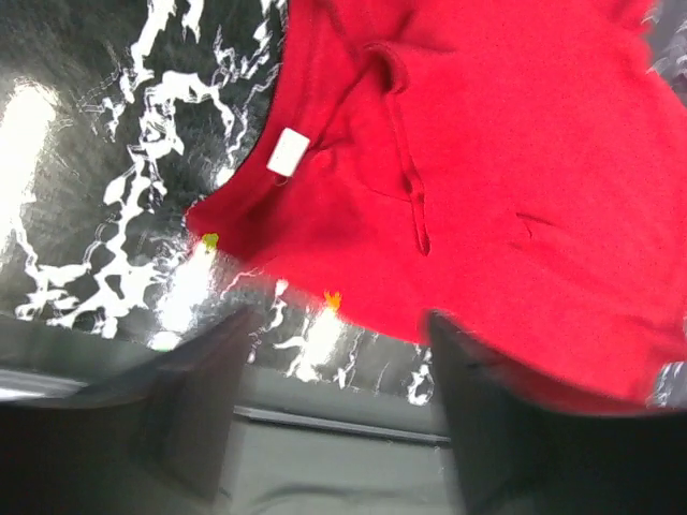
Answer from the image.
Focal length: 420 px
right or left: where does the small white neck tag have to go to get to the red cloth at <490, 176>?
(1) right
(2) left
1

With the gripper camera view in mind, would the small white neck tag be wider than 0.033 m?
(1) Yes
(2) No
2

